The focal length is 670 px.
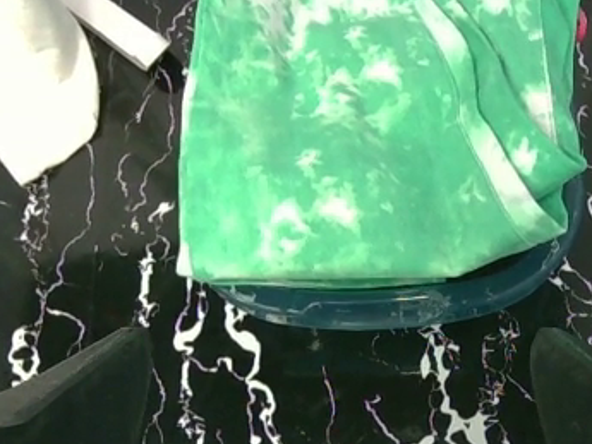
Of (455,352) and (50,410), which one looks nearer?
(50,410)

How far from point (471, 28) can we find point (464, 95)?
0.046 metres

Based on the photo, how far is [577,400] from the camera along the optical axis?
0.377ft

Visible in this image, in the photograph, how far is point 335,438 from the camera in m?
0.441

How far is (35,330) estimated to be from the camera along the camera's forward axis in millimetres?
522

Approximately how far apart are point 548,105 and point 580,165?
0.040 m

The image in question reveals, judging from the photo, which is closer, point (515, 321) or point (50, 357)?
point (515, 321)

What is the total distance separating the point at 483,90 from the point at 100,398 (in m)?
0.302

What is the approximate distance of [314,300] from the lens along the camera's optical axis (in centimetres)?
39.5

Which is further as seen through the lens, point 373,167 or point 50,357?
point 50,357

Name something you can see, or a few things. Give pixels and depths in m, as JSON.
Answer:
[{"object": "teal basin", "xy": [374, 307], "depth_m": 0.390}]

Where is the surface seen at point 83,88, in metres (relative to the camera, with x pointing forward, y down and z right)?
(0.591, -0.113, -0.180)

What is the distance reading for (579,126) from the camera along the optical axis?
496 mm

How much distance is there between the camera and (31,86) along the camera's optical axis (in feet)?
2.016

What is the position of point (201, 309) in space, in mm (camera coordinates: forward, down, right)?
(501, 65, -69)

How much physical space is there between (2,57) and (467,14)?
0.440 meters

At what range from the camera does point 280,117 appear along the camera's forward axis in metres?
0.409

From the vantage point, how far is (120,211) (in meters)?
0.551
